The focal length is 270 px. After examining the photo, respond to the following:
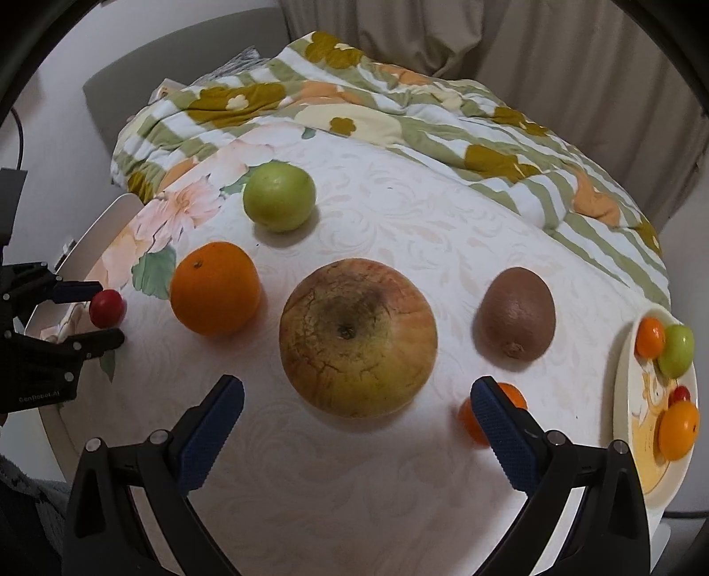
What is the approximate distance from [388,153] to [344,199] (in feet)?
0.297

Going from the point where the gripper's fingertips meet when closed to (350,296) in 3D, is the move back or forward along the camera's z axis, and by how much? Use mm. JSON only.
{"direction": "back", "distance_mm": 22}

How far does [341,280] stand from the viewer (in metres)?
0.111

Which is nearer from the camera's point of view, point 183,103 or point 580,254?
point 580,254

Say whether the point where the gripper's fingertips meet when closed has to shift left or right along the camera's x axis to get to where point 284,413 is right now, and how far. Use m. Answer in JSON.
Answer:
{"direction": "left", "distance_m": 0.041}

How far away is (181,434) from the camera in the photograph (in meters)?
0.063

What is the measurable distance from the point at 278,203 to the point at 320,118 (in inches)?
22.49

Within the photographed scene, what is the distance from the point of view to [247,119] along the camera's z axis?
662mm

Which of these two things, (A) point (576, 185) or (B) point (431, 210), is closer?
(B) point (431, 210)

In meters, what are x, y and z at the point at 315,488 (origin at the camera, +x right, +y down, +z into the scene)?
(-0.022, 0.100, 0.121)

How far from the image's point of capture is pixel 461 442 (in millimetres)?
133

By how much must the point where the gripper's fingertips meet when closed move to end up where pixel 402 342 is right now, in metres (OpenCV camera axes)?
(0.016, -0.022, -0.030)

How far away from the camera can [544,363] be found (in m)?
0.153

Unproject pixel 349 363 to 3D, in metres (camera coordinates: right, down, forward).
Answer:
(-0.002, 0.022, 0.099)

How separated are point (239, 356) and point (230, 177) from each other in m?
0.189

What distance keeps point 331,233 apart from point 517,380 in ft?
0.549

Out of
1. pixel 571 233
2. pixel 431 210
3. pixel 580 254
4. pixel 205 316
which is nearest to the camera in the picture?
pixel 205 316

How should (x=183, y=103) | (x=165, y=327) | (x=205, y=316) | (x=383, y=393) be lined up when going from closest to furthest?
(x=383, y=393), (x=205, y=316), (x=165, y=327), (x=183, y=103)

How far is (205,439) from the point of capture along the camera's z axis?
0.234 feet

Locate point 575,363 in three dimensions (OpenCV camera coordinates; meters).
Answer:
(0.166, 0.046, 0.152)

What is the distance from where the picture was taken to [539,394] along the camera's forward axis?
0.470 ft

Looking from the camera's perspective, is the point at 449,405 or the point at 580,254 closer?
the point at 449,405

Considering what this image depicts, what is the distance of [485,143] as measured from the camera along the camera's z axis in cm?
59.1

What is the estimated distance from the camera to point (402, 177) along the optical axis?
23.2cm

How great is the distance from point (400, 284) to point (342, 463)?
0.324ft

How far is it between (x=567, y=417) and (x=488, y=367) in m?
0.078

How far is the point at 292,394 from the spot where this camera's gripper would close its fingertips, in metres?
0.043
